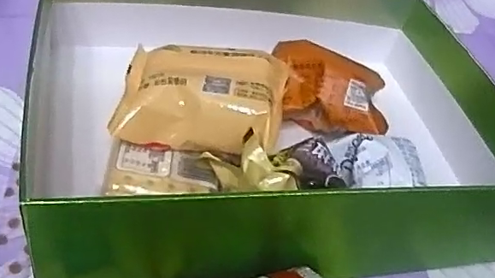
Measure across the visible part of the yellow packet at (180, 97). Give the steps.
Actual size ≈ 8.0 cm
Endpoints: (124, 93), (282, 105)
Size in the image = √((282 - 124)² + (105 - 93)²) = 158 px
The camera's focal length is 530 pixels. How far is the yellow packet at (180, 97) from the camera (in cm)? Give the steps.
Depth = focal length · actual size / size in the image = 530 · 8.0 / 158 = 26.8 cm
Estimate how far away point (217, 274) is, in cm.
22.8
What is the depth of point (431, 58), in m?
0.357
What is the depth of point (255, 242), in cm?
21.6
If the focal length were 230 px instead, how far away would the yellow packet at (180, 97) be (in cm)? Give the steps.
Depth = focal length · actual size / size in the image = 230 · 8.0 / 158 = 11.6 cm
